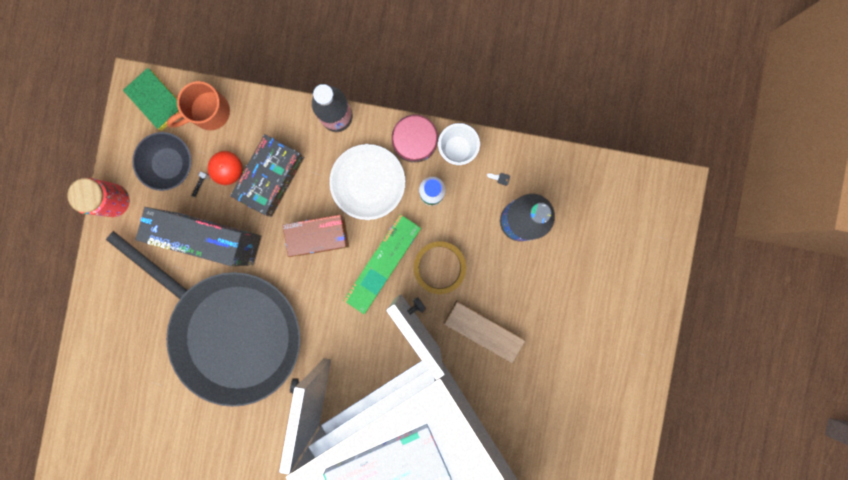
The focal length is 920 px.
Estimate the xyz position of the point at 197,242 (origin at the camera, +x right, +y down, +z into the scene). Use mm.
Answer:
(-369, 4, 1504)

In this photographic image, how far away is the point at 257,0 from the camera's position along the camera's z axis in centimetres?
253.2

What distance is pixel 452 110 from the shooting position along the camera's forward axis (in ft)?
8.288

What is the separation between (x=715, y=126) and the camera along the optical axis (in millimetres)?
2525

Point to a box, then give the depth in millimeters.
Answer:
[382,264], 1663 millimeters

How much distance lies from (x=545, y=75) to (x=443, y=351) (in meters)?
1.098

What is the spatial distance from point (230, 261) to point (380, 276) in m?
0.287

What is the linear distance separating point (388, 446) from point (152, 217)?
1.835 ft

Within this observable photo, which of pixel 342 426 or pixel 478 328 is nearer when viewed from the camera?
pixel 342 426

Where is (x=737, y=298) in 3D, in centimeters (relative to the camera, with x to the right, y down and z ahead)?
(85.4, 15.9, 251.7)

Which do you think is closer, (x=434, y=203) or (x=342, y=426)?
(x=342, y=426)

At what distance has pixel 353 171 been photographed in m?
1.700

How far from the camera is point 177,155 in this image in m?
1.700

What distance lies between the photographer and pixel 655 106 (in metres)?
2.526

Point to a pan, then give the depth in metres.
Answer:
(226, 333), 1.694 metres

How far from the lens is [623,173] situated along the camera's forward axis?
170.4 cm

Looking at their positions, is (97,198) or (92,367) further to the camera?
(92,367)

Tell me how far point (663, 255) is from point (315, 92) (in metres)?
0.706

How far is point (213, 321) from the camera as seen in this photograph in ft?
5.560
